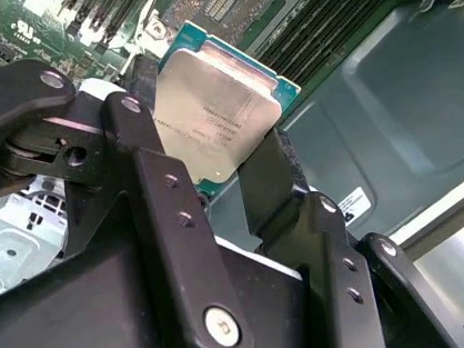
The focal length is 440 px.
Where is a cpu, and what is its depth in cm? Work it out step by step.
Pixel: (219, 107)
Edge pixels: (157, 75), (258, 143)
Size in pixels = sqrt((258 - 157)^2 + (143 - 75)^2) = 122 px
Actual size: about 4.2 cm
Depth = focal length * actual size / size in pixels = 440 * 4.2 / 122 = 15.1 cm
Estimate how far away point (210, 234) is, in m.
0.078
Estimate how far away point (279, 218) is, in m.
0.128
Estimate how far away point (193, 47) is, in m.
0.138
